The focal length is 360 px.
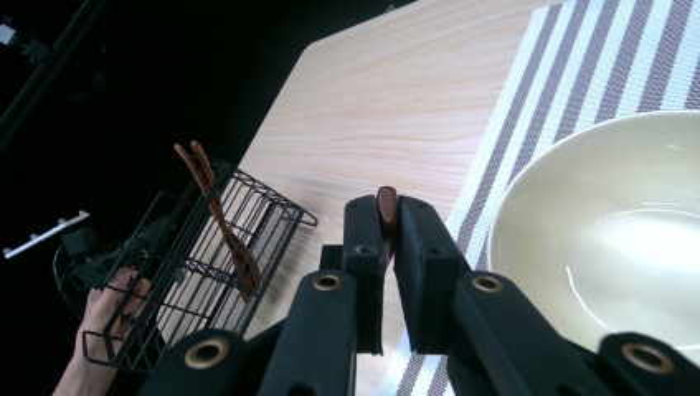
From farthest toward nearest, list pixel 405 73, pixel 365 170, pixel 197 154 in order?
pixel 405 73, pixel 365 170, pixel 197 154

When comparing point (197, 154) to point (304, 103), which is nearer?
point (197, 154)

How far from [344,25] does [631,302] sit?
4.442 ft

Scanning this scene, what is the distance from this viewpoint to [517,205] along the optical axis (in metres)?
0.193

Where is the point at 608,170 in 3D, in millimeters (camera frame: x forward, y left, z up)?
(187, -136, 14)

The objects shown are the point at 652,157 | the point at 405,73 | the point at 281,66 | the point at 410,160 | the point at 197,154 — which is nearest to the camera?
the point at 652,157

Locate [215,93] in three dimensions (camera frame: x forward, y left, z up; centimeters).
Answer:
(115.1, 43.1, 33.7)

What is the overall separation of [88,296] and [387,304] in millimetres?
408

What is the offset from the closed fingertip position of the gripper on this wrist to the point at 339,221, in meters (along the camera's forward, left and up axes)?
(0.286, 0.020, -0.020)

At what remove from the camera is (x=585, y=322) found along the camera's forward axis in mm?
187

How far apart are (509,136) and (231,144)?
107.5cm

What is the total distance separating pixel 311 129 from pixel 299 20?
869 mm

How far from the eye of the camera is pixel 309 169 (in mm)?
495

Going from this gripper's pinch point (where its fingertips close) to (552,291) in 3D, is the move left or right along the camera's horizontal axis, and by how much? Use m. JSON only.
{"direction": "right", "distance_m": 0.103}

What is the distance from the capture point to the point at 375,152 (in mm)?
410

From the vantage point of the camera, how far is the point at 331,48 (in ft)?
2.115

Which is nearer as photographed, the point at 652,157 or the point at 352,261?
the point at 352,261

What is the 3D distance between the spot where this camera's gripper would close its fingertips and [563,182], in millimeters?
136

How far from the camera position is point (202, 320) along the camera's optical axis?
499 mm

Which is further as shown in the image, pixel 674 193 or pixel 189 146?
pixel 189 146

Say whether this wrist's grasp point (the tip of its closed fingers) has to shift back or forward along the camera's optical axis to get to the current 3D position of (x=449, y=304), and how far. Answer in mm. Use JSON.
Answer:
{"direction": "back", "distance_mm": 41}

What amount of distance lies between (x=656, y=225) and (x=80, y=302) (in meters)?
0.592

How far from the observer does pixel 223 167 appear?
1.137 ft

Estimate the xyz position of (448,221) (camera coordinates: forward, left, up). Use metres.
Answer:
(0.296, -0.081, -0.020)

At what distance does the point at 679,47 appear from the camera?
23.4 cm

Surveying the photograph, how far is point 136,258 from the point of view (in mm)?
442

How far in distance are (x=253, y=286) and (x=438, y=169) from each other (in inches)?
8.91
